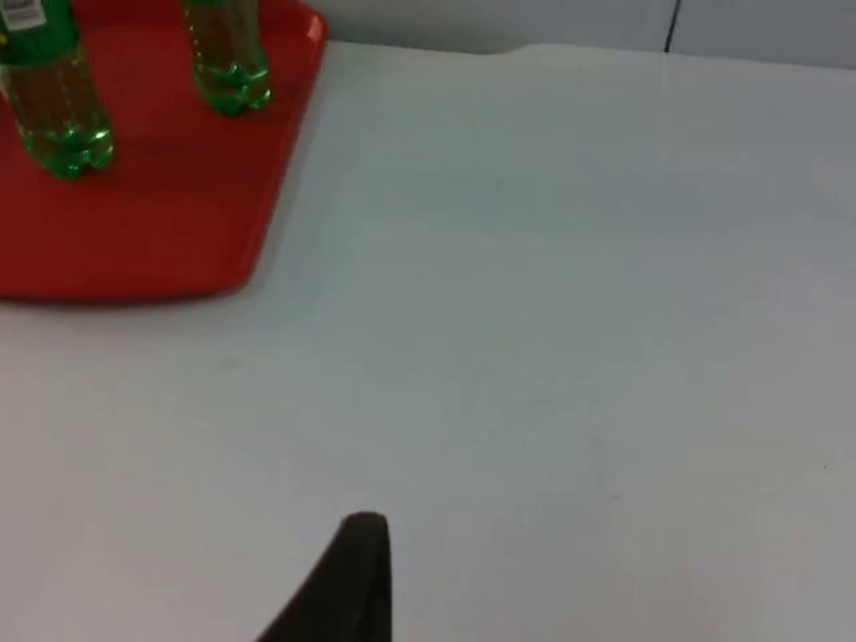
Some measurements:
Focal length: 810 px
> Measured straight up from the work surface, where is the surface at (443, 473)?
0.0 cm.
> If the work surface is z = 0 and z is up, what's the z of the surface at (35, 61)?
9.8 cm.
